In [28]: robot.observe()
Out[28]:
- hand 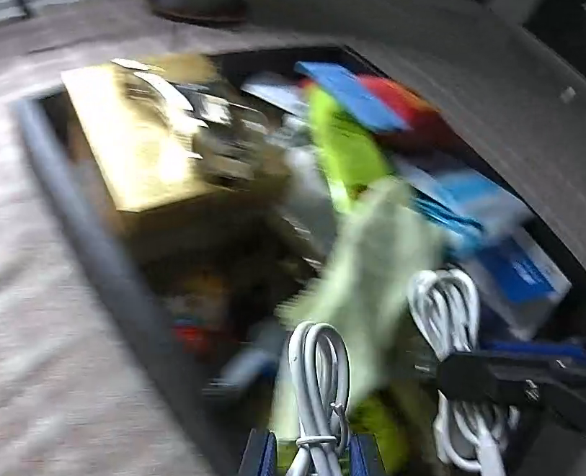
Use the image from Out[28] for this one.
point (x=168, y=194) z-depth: 19.3 cm.
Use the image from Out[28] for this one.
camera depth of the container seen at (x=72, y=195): 20.6 cm.
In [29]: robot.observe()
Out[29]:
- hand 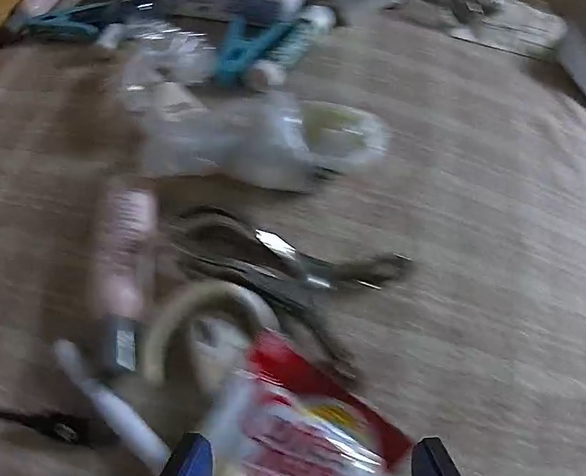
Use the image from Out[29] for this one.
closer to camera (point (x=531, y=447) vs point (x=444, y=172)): Point (x=531, y=447).
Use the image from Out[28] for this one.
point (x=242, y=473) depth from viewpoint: 8.8 cm.
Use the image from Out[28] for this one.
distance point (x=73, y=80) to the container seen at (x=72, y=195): 7.9 cm.
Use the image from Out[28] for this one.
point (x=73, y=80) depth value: 23.0 cm.
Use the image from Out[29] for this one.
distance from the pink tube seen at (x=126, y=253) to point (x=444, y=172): 13.9 cm.
